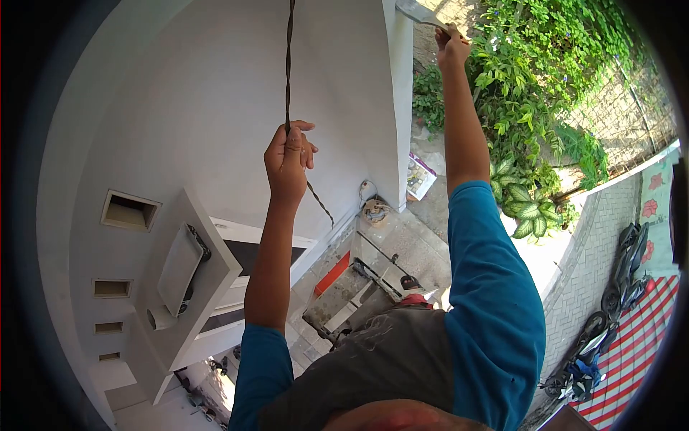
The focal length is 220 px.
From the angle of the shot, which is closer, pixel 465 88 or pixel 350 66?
pixel 465 88

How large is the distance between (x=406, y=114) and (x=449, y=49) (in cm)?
49.3

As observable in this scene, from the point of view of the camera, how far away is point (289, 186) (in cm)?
30.1

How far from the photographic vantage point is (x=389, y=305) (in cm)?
66.8

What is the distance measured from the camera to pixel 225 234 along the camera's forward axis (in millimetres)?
957

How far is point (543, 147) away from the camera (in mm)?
1814

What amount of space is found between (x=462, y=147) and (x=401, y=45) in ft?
1.20

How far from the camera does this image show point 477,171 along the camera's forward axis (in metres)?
0.35

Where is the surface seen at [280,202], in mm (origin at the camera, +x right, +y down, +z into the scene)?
(-103, -16, 314)

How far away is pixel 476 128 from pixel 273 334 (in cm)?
55.0

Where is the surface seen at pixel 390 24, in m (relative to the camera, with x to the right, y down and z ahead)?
(0.095, -0.454, 0.377)

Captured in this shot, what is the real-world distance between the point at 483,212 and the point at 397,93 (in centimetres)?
57.8

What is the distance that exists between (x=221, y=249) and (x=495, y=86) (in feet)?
7.81

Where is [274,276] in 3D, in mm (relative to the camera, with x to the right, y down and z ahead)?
(-132, 109, 355)

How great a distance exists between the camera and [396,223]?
8.413 feet

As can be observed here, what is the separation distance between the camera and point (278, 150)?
285 millimetres

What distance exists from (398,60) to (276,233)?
1.905 feet

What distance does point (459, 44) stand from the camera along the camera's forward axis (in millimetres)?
341

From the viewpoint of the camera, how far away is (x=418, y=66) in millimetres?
2351
